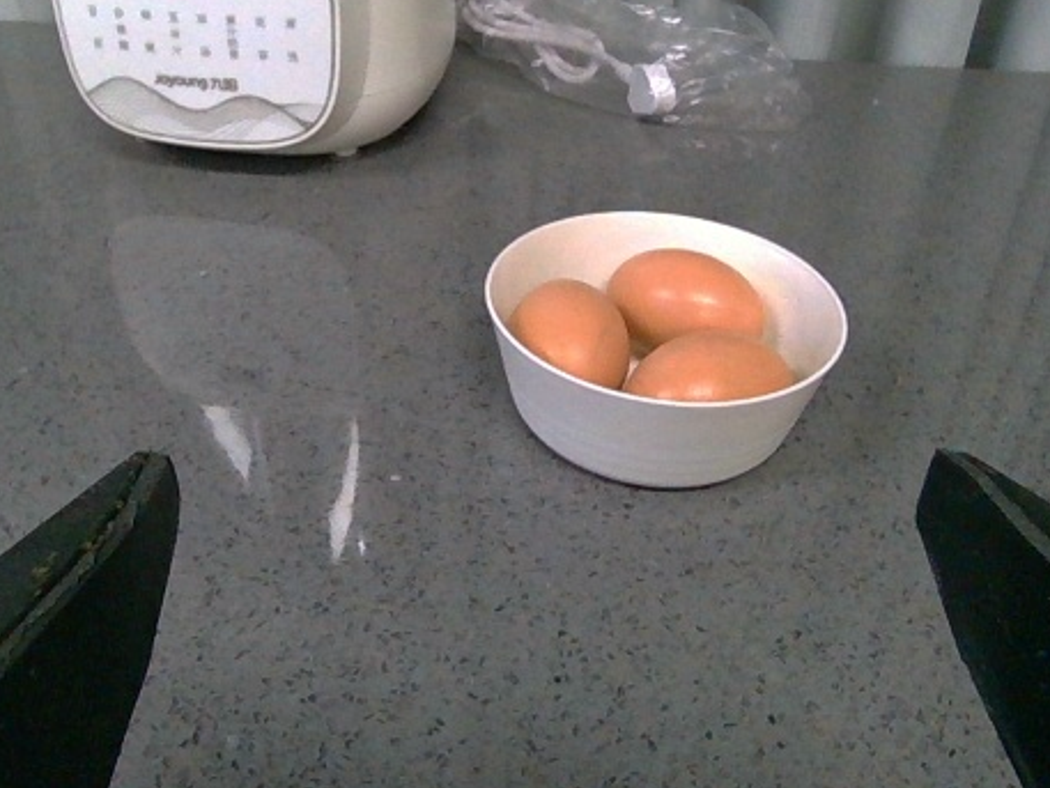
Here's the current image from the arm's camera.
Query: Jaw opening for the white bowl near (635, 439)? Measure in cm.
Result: 10.6 cm.
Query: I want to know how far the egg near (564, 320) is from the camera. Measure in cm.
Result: 30.0 cm.
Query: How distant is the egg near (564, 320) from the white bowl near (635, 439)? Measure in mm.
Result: 48 mm.
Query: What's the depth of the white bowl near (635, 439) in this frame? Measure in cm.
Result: 27.2 cm.
